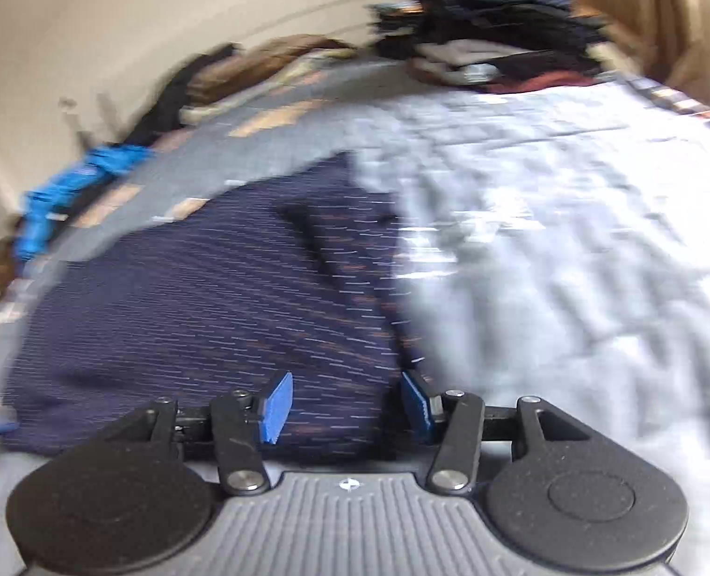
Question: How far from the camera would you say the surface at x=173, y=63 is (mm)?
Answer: It's about 1301 millimetres away.

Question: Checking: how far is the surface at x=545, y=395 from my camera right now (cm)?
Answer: I'd say 11.8 centimetres.

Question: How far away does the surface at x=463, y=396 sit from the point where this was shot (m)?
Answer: Around 0.096 metres.

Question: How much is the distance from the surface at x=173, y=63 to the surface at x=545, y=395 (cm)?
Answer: Just about 193.6 centimetres.

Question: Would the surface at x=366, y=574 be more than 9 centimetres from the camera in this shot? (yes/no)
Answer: No.

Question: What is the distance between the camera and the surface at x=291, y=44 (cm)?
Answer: Depth: 113.3 centimetres.

